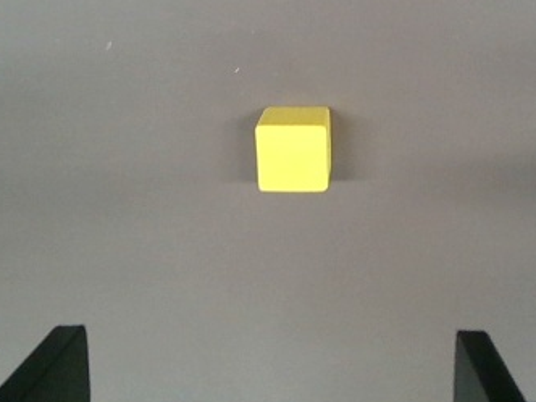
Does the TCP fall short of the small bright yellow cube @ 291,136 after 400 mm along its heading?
nope

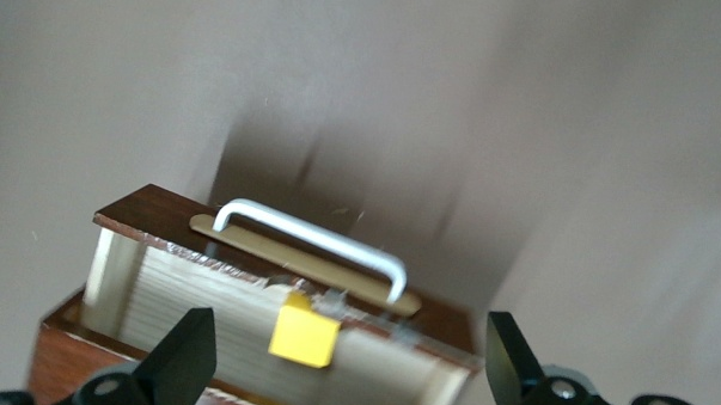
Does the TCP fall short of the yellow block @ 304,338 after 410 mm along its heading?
nope

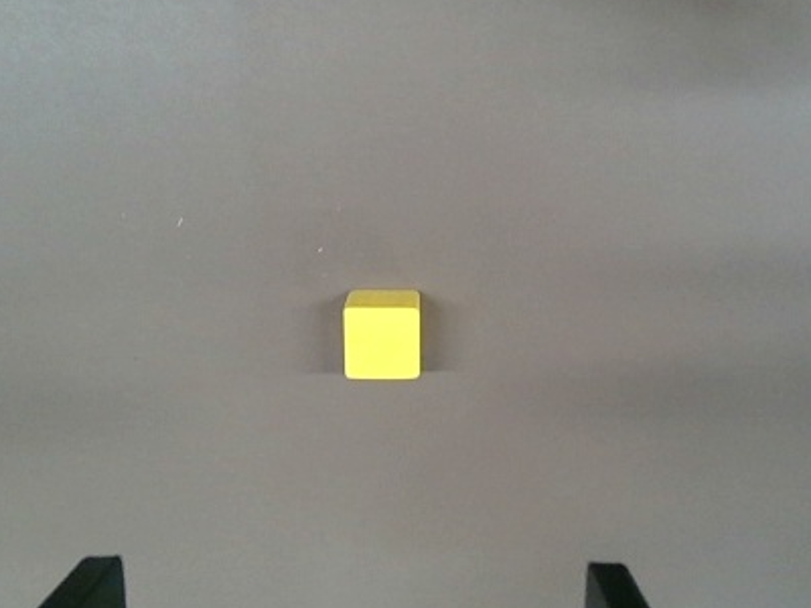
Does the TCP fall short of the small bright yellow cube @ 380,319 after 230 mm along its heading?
yep

